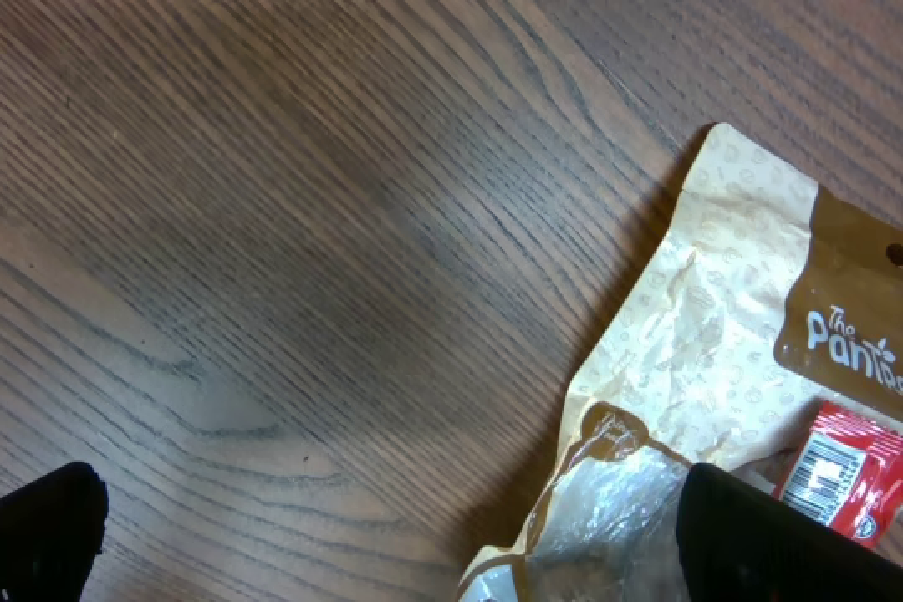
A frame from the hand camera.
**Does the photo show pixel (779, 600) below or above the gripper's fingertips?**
Pixel (779, 600) appears below the gripper's fingertips in the photo.

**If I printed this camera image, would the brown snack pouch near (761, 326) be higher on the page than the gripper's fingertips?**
Yes.

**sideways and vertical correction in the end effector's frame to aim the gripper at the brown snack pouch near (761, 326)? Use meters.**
It's 0.137 m right and 0.021 m down in the gripper's frame.

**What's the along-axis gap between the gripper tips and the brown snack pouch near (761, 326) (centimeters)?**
It's 10.0 cm.

